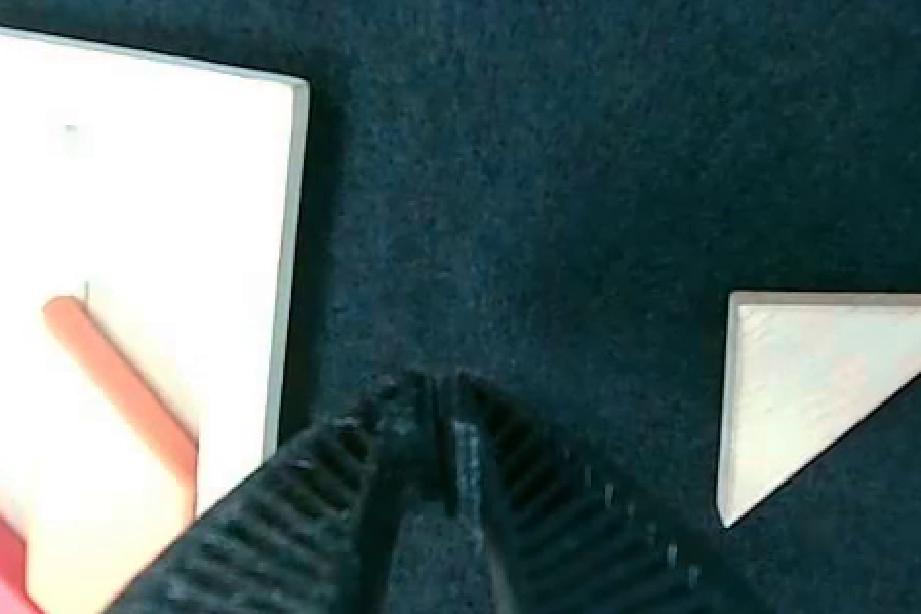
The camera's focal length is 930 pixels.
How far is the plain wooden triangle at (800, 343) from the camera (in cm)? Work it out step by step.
Real size ≈ 2.3 cm
Opposite edges: (760, 292), (862, 420)
Size in the image = √((862 - 760)² + (420 - 292)²) = 164 px
Depth = focal length × real size / size in the image = 930 × 2.3 / 164 = 13.0 cm
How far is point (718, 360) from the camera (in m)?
0.14
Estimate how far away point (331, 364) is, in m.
0.14
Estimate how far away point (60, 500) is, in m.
0.15
